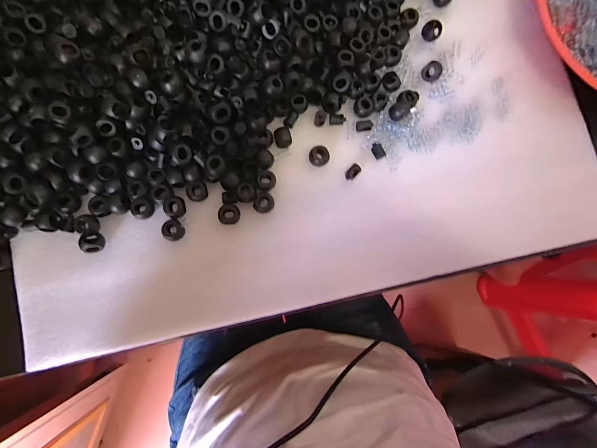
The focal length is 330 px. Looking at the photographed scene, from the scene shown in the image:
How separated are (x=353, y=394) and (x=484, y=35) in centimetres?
37.2

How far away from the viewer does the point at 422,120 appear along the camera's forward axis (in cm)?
29.7

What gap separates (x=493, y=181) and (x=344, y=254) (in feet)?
0.485

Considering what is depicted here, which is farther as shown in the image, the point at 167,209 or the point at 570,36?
the point at 570,36

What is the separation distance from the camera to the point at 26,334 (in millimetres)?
245

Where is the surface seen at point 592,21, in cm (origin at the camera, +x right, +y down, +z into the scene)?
(28.1, -19.3, 32.1)

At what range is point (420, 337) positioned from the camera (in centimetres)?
113.5

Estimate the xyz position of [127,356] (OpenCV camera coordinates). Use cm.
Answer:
(-47.4, 36.9, 88.5)

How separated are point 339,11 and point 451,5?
0.376ft

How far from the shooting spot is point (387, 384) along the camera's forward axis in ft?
1.164

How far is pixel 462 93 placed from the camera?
1.001 feet

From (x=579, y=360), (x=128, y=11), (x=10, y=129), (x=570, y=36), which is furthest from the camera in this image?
(x=579, y=360)

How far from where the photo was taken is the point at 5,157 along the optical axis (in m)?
0.239

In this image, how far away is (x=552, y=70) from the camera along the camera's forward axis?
307mm

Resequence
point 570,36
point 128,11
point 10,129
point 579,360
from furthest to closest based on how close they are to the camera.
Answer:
1. point 579,360
2. point 570,36
3. point 128,11
4. point 10,129

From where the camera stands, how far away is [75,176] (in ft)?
0.788

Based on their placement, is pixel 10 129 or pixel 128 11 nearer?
pixel 10 129

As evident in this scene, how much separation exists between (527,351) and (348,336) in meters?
0.838

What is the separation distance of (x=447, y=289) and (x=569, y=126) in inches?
35.75

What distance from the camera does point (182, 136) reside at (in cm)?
25.3

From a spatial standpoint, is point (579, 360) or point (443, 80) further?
point (579, 360)

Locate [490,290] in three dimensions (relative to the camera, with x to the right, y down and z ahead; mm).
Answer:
(619, 215, 1059)

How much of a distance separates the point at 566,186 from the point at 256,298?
295 millimetres
